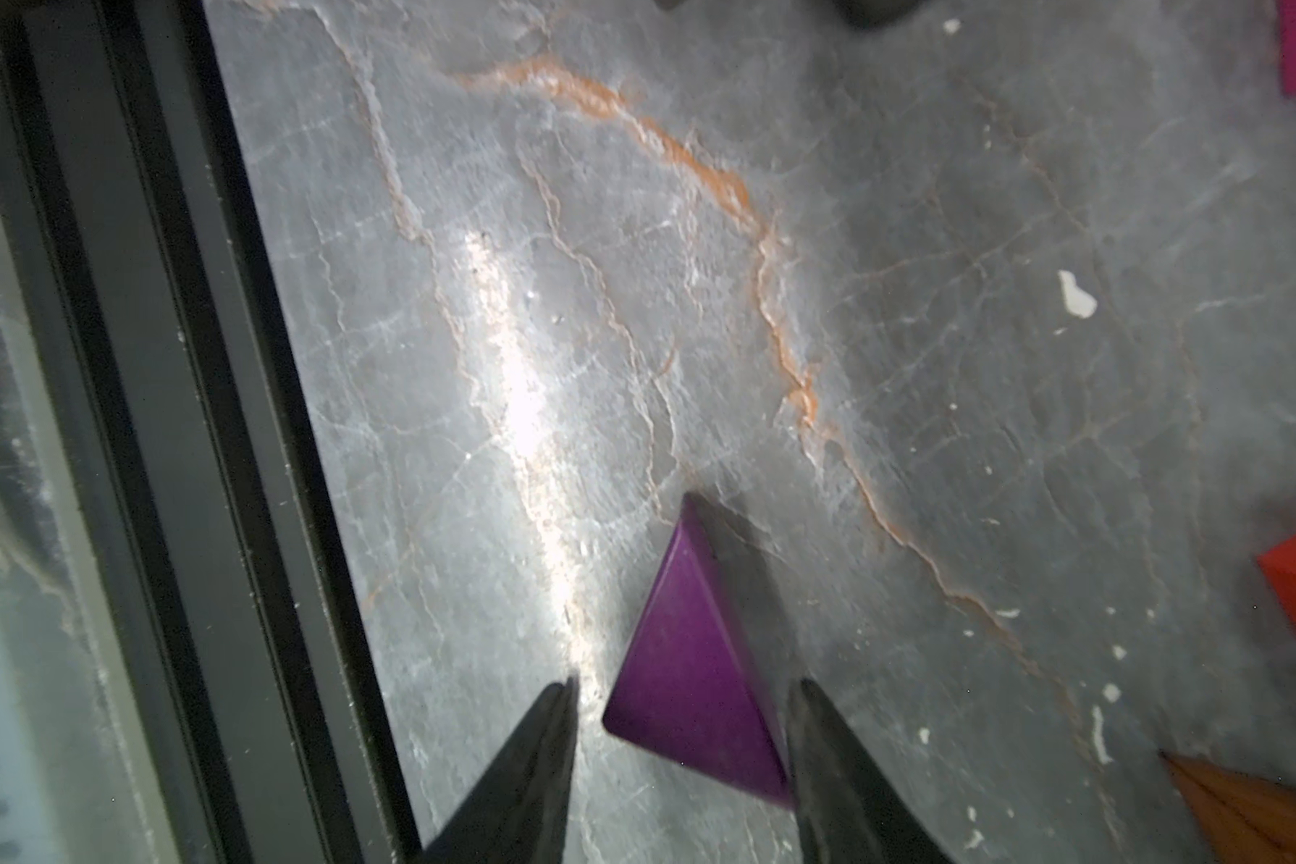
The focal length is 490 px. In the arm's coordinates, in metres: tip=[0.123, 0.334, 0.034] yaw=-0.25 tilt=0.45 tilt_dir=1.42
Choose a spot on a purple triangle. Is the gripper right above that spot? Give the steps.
Purple triangle: at (688, 673)
Spot straight below the gripper: (684, 699)
Offset right in the picture ≈ 0.001 m
Offset up in the picture ≈ 0.005 m
Picture right, in the arm's axes = (cos(yaw), sin(yaw)) = (cos(-0.25), sin(-0.25)) = (0.969, -0.247)
Picture up, in the arm's axes = (-sin(yaw), cos(yaw)) = (0.247, 0.969)
Move = offset right × picture right + offset up × picture up = 0.001 × (0.969, -0.247) + 0.005 × (0.247, 0.969) = (0.002, 0.005) m
Goal = tip + move = (0.123, 0.334) + (0.002, 0.005) = (0.125, 0.339) m
Length of the move = √(0.002² + 0.005²) = 0.005 m
Lined up (within 0.02 m)? 0.005 < 0.02, so yes
